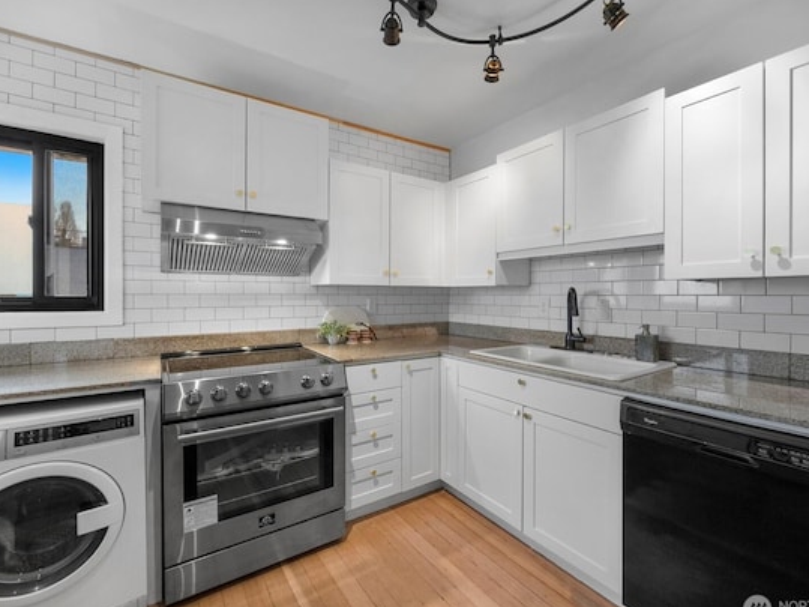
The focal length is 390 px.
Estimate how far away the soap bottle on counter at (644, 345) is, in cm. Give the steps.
Endpoints: (646, 323), (646, 362)
Physical size ≈ 20.1 cm
Size in the image = 362 - 323 = 39 px
Depth = focal length × physical size / size in the image = 390 × 20.1 / 39 = 201.0 cm
